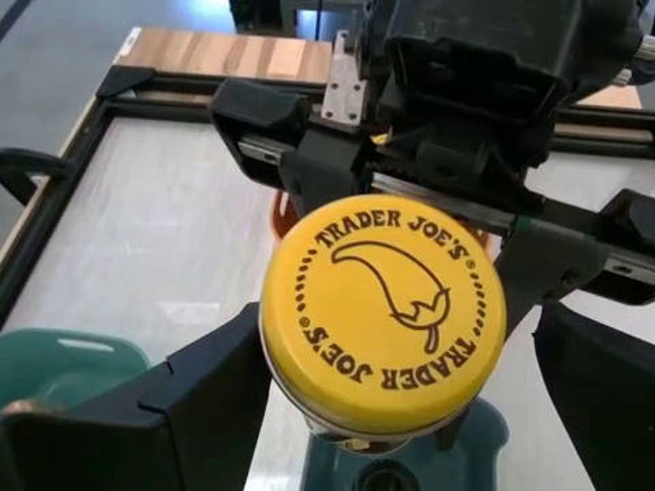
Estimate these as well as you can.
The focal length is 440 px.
**Q: distance between the point at (x=566, y=180) and the point at (x=193, y=445)? In cm, please.**
Around 56.4 centimeters.

**What depth does the camera see the point at (x=22, y=368) at? In cm, please.**
Around 39.2 centimeters.

**For this image, is the point at (x=491, y=25) less than 20 centimeters away from the camera?**
Yes.

**From the camera, how far is the point at (x=205, y=224)? In cm, please.**
Around 51.1 centimeters.

**How far away from the viewer does the point at (x=193, y=445) sit? In cm, please.**
Around 6.7 centimeters.

**So how far away from us is the point at (x=262, y=77) in this picture? In cm, please.**
Around 62.5 centimeters.

**Who's closer to the camera, the point at (x=515, y=236) or the point at (x=566, y=180)?**
The point at (x=515, y=236).

